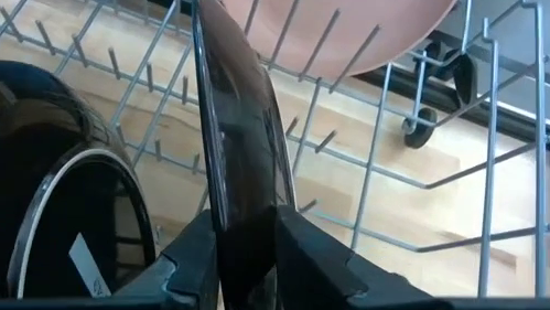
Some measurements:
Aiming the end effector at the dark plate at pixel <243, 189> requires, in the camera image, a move up.
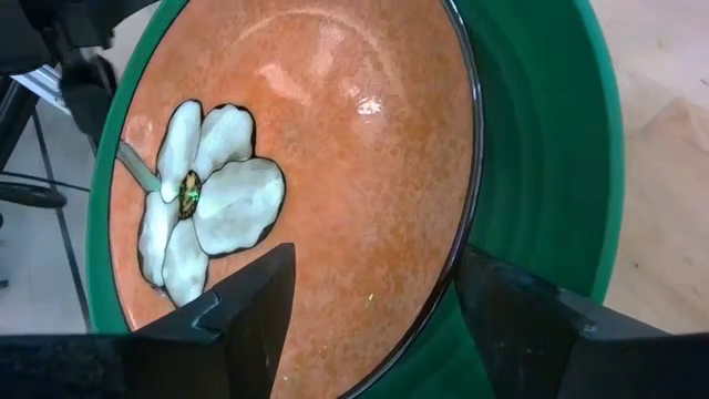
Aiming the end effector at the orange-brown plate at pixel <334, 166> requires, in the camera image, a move up.
